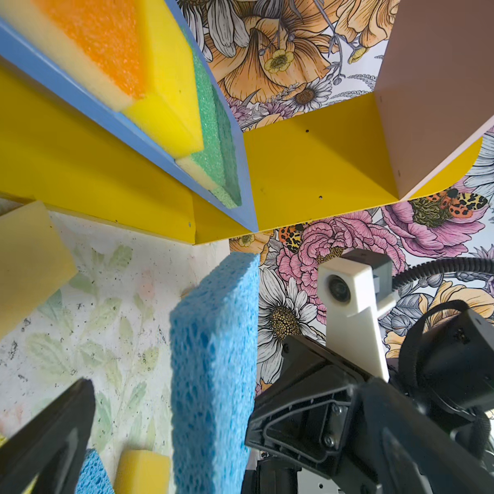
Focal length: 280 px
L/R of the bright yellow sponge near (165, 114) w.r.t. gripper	left
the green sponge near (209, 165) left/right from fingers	left by 0.016 metres
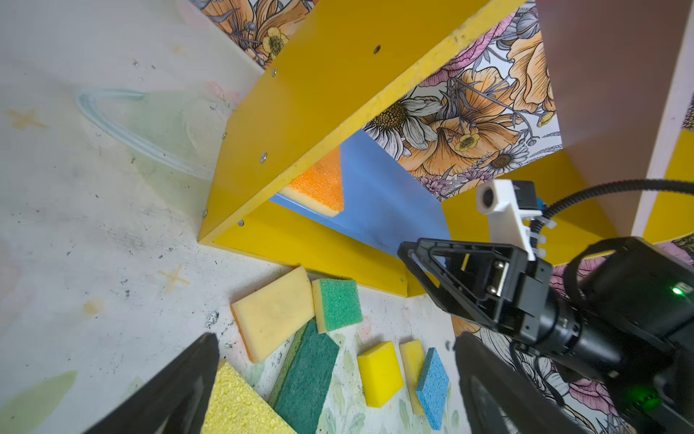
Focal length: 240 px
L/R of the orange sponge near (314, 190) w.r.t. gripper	left
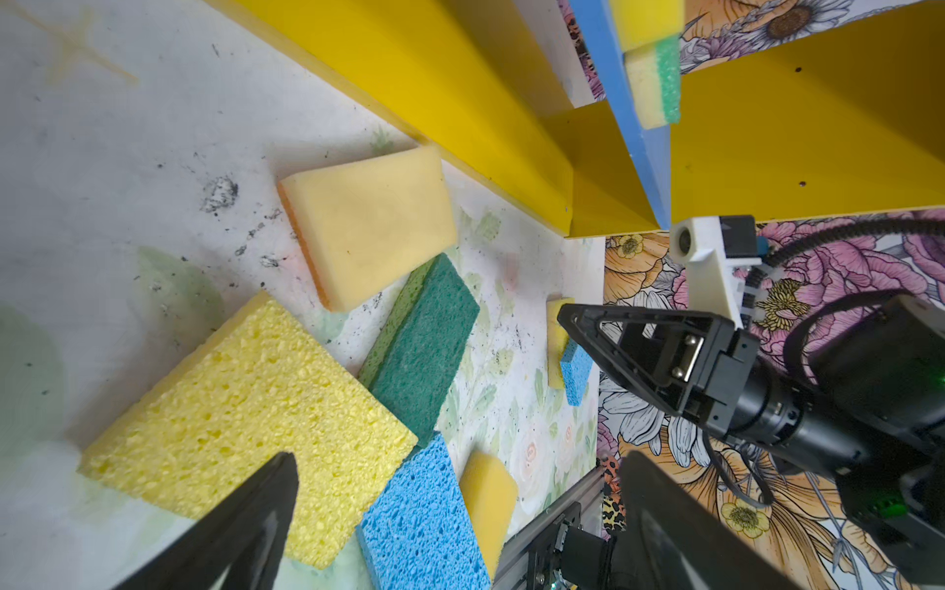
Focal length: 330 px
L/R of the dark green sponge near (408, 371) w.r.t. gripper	left
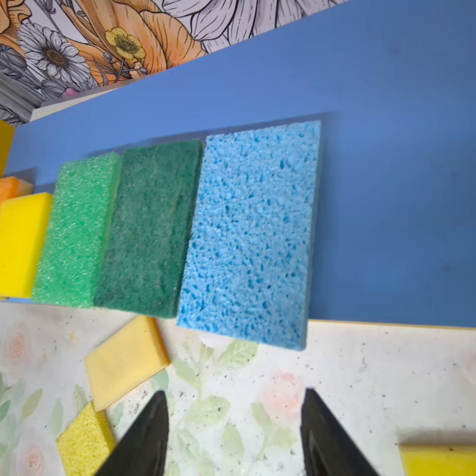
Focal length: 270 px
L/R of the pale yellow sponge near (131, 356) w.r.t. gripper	left
